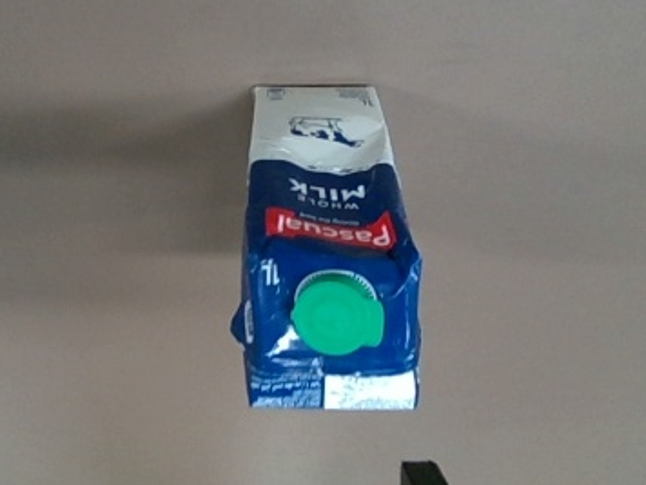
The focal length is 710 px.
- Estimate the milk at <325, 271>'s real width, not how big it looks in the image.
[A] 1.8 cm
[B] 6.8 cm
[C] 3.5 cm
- B
